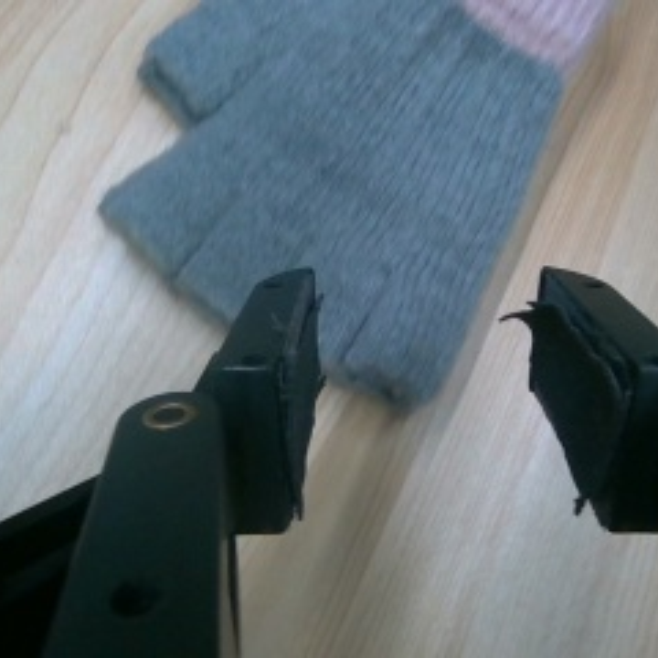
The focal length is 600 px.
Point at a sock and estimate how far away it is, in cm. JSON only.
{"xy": [352, 171], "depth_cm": 15.9}
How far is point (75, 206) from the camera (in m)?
0.156
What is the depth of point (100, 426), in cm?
13.9
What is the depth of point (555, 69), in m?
0.163
